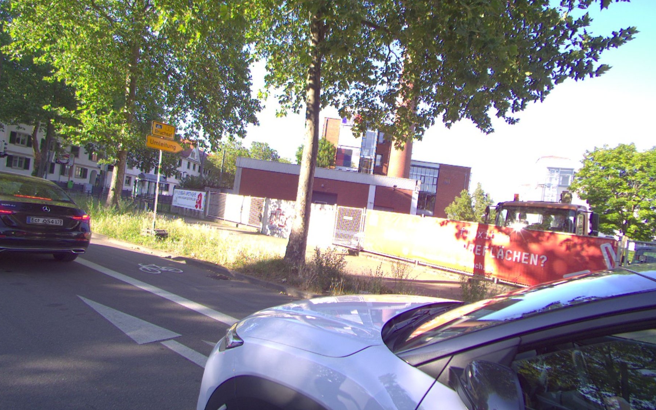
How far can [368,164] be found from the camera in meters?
59.9

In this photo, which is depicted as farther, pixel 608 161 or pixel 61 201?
pixel 608 161

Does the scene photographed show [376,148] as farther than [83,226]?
Yes

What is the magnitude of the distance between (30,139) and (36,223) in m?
56.6

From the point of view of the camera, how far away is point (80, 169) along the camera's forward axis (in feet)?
186

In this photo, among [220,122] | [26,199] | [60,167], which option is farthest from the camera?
[60,167]

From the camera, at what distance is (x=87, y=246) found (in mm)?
6138

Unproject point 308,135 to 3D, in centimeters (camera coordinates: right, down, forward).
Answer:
(-43, -150, 812)

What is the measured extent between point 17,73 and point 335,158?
36533mm

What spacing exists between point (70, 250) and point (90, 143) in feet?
39.4

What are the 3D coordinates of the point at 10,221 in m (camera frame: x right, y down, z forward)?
(-4.62, 0.23, 5.22)

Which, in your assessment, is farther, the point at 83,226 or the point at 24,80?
the point at 24,80

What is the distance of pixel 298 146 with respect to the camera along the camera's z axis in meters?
55.0

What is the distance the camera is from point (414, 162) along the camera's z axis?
63054 millimetres

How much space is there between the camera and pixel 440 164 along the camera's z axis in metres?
62.7

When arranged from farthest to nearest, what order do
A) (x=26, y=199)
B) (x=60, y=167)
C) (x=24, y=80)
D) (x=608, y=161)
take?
(x=60, y=167), (x=24, y=80), (x=608, y=161), (x=26, y=199)

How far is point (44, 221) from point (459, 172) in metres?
63.4

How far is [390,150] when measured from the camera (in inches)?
2213

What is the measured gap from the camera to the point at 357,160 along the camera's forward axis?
54545mm

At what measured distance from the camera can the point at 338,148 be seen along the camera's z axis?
179 ft

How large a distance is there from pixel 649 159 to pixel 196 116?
29203 mm

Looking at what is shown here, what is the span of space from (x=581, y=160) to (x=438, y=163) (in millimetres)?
35840

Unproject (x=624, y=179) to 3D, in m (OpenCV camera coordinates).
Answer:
(19.92, -1.66, 24.46)
